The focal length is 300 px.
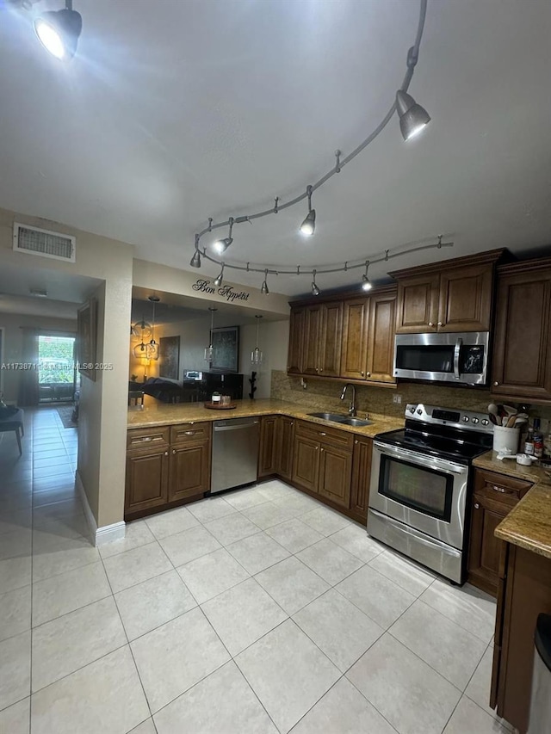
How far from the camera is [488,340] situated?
2.29 m

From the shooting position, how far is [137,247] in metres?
2.52

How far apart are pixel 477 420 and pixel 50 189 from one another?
11.4ft

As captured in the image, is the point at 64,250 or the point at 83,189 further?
the point at 64,250

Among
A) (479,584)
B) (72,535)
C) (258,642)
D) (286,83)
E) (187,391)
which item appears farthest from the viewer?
(187,391)

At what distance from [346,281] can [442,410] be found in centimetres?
166

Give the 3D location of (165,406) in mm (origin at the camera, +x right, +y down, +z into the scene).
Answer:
(-1327, 479, 3623)

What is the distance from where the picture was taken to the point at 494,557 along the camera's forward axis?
2037 mm

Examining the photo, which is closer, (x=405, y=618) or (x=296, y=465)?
(x=405, y=618)

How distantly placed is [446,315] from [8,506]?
174 inches

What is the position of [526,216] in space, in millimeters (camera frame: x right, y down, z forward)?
(1487, -893, 1775)

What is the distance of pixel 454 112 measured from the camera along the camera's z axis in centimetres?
108

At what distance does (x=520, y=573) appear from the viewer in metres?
1.24

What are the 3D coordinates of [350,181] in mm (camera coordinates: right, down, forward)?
(378, -934, 1505)

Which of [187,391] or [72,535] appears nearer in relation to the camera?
[72,535]

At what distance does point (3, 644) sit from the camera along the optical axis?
157 cm

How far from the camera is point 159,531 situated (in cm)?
264

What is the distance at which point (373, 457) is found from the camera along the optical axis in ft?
8.87

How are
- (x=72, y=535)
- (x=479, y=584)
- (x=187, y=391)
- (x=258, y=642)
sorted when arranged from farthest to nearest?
(x=187, y=391) → (x=72, y=535) → (x=479, y=584) → (x=258, y=642)

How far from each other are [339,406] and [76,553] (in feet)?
9.68

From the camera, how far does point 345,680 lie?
4.87 feet

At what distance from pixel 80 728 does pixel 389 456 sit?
92.5 inches

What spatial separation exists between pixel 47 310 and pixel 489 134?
21.0ft
